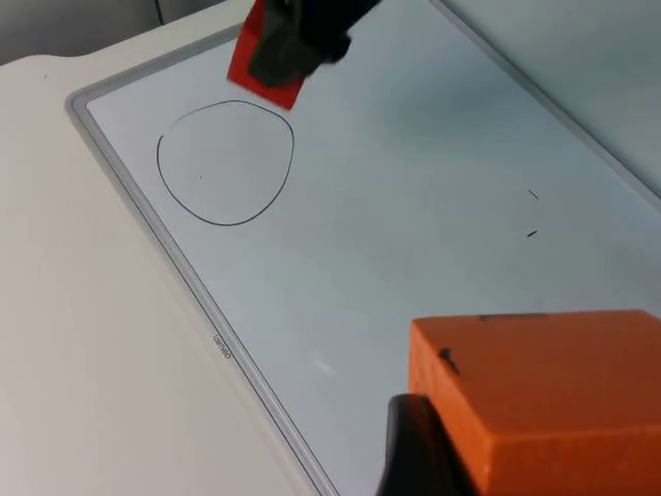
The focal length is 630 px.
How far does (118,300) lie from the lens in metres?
0.50

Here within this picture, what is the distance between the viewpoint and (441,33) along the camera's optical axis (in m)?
0.66

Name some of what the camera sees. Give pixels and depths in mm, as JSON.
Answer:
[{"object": "orange cube", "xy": [537, 397], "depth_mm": 103}, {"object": "red cube", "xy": [250, 81], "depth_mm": 412}]

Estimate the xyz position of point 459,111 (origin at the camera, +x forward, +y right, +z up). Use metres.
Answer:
(0.604, 0.119, 0.141)

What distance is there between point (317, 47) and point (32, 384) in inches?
12.49

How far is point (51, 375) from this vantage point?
1.535 feet

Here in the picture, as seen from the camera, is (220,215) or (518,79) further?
(518,79)

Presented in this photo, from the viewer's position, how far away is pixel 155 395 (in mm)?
462

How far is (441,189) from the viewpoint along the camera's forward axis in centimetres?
55.6

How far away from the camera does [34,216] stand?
21.16 inches

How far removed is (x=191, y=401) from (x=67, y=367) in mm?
97

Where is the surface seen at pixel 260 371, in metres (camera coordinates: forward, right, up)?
(0.470, -0.054, -0.083)

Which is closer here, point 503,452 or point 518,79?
point 503,452

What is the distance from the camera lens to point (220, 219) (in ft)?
1.75

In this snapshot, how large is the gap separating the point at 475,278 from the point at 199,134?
0.28m

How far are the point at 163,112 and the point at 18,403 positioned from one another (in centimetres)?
28.4

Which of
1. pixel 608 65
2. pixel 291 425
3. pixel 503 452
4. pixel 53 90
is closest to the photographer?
pixel 503 452

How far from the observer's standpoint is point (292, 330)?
0.49 meters
